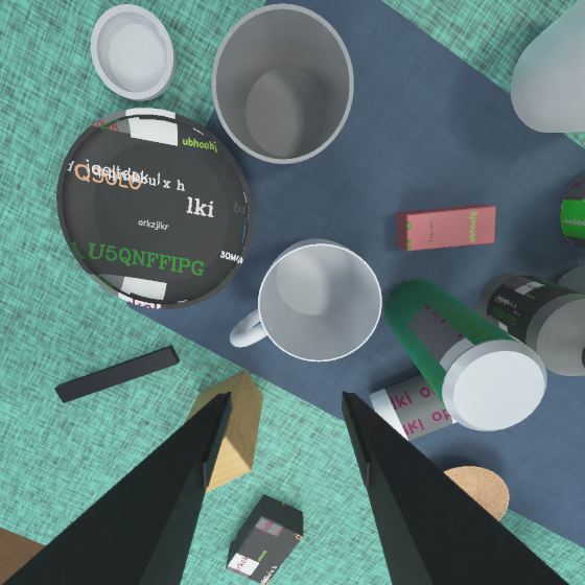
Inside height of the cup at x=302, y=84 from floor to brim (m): 0.068
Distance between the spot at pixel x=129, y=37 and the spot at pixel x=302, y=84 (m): 0.126
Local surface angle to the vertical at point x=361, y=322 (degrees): 4
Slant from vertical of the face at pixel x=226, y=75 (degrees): 4
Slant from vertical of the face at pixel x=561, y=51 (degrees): 3
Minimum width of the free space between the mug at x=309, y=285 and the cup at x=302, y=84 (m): 0.049
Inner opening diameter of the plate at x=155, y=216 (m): 0.144
